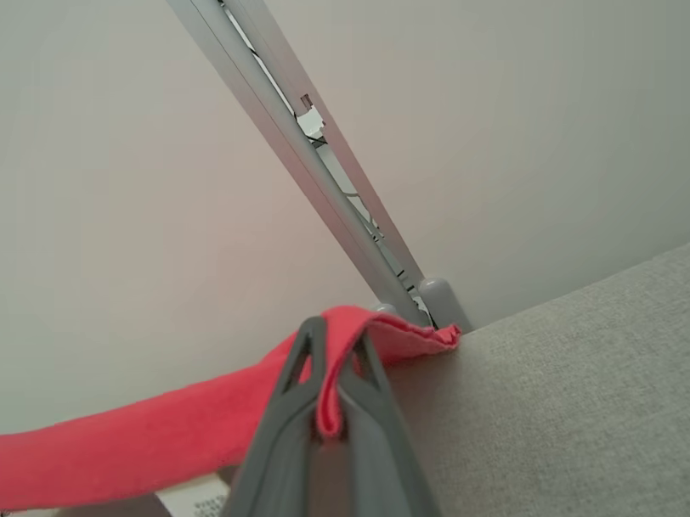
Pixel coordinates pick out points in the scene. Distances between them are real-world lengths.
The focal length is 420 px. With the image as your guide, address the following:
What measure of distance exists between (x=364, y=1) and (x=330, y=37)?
0.037 m

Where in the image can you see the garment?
(121,449)

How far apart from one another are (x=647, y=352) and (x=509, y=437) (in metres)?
0.074

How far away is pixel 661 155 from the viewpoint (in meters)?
0.391

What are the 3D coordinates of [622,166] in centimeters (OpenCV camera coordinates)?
(25.3, -8.3, 39.8)

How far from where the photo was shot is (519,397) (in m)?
0.207

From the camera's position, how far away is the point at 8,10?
355 mm

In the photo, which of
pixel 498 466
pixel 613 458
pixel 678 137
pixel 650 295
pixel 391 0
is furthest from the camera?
pixel 678 137

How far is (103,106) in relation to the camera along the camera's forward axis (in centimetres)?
38.7

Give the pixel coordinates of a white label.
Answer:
(198,508)

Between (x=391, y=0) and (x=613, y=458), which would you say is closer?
(x=613, y=458)

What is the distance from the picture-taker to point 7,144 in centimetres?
40.7

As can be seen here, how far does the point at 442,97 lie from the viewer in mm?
378

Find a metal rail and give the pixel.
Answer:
[292, 147]

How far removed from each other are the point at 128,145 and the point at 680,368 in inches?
17.54

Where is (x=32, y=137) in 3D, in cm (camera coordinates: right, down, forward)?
(-30.6, -12.0, 40.2)

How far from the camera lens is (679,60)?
1.162ft

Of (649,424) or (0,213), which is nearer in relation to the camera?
(649,424)

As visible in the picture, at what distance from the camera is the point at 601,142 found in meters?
0.388

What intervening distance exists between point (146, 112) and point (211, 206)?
0.342 ft
